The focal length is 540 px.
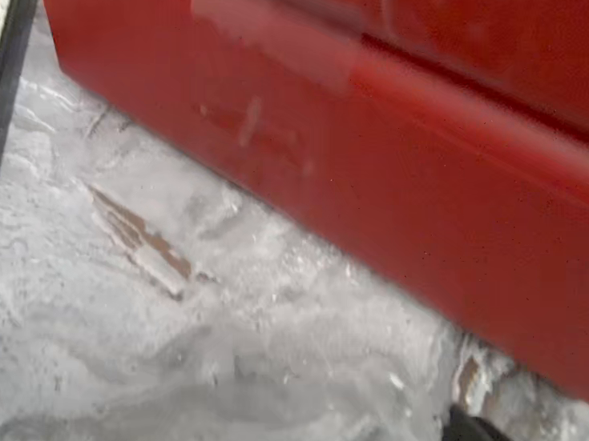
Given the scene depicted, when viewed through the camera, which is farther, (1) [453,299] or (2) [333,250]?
(2) [333,250]

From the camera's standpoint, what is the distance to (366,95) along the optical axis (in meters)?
0.125

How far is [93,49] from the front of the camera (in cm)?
17.1

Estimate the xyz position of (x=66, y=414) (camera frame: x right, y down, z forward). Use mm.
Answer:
(-61, 48, 141)

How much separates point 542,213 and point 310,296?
0.072 m

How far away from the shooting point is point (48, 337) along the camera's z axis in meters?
0.151

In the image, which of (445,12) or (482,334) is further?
(482,334)

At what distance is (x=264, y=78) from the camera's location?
138mm

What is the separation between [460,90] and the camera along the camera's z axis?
11.5 cm

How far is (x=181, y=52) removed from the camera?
14.7 centimetres

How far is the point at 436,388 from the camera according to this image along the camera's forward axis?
6.50 inches

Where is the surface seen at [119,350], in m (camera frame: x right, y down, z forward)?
(-0.051, 0.034, 0.152)

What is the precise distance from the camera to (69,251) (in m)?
0.165

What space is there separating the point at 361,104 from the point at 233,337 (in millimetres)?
74

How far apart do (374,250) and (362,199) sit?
1.8 cm

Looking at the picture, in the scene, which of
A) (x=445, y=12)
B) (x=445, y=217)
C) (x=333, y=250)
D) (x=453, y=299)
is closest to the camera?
(x=445, y=12)

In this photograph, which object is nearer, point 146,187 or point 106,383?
point 106,383

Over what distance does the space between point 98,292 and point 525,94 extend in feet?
0.402

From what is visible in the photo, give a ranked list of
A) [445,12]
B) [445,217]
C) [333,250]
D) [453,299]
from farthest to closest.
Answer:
1. [333,250]
2. [453,299]
3. [445,217]
4. [445,12]

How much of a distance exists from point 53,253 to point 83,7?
7.5 centimetres

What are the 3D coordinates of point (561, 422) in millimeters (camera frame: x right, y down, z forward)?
(68, 49, 167)

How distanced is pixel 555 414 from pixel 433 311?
3.7 centimetres

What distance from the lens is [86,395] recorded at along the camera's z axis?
14.5 centimetres
